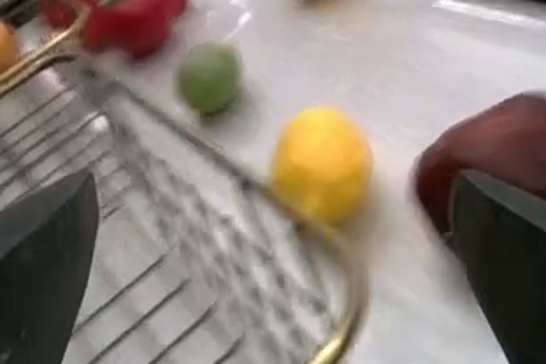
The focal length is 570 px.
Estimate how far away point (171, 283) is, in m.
0.299
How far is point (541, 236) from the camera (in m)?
0.081
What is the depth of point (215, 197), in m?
0.339
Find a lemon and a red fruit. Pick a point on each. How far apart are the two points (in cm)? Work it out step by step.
Lemon: at (322, 160), depth ≈ 26.9 cm
Red fruit: at (520, 141), depth ≈ 21.8 cm
Gap across the image ≈ 6.9 cm
Depth gap = 26.9 - 21.8 = 5.1 cm
Total distance = sqrt(gap across the image^2 + depth gap^2) = sqrt(6.9^2 + 5.1^2) = 8.6 cm
